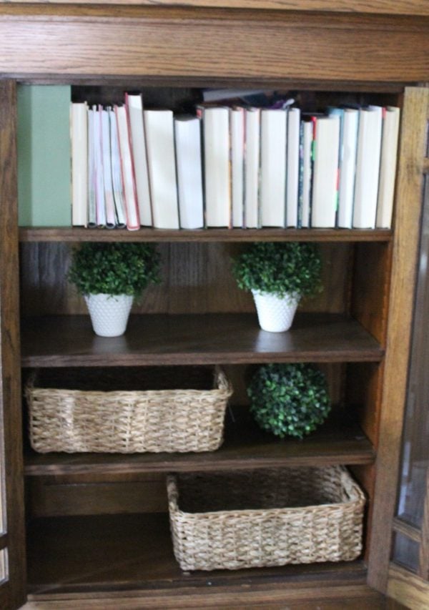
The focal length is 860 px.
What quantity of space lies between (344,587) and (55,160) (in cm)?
115

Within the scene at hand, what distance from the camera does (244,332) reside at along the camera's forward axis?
1985mm

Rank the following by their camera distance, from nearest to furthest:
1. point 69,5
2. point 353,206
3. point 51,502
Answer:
point 69,5 < point 353,206 < point 51,502

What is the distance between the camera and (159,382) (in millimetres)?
2139

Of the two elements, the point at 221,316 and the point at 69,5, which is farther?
the point at 221,316

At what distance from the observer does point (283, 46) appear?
1.63 m

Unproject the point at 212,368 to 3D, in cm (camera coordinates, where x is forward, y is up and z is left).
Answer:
(214, -16, 0)

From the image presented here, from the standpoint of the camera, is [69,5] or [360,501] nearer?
[69,5]

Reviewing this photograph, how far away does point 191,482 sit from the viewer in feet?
7.06

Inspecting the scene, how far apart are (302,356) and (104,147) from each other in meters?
0.61

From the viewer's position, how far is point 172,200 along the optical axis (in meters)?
1.78

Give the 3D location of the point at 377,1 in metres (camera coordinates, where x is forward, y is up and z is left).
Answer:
(1.57, 0.56, -0.30)

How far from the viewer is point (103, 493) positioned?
7.27ft

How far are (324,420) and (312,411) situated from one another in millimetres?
154

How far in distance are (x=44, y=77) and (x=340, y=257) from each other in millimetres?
874

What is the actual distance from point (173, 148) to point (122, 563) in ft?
3.16

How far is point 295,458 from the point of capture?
192 cm

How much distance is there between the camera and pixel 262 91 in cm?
183

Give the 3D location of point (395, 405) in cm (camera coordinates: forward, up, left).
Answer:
(187, -22, -39)

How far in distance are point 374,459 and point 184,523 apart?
45 cm

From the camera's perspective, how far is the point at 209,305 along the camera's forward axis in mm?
2145

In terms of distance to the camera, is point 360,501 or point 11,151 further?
point 360,501

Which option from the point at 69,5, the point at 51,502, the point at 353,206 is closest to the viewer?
the point at 69,5
